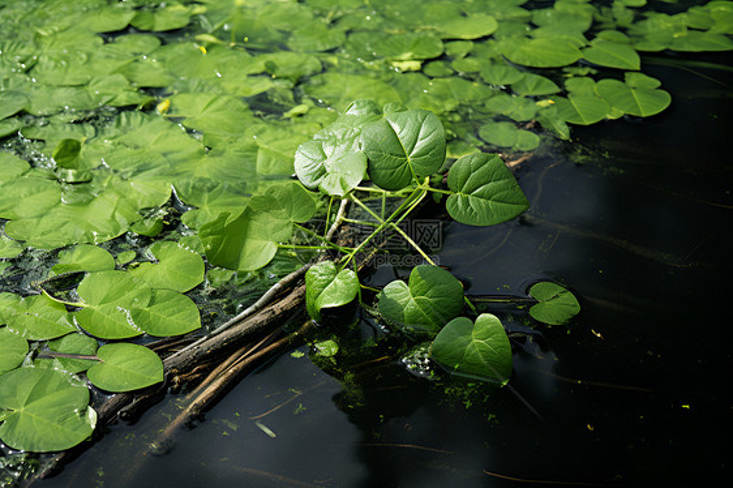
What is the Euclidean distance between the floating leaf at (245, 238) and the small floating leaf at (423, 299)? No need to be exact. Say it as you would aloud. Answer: one hundred eighty-seven millimetres
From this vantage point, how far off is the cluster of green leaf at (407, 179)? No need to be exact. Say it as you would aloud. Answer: seven hundred fifty-three millimetres
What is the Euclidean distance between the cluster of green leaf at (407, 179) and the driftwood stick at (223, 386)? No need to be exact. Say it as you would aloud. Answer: two hundred sixty-five millimetres
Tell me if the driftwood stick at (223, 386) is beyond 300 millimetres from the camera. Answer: yes
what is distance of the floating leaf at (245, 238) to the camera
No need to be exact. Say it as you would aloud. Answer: seven hundred fifty-four millimetres
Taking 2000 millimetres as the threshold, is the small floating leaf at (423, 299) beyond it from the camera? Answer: no
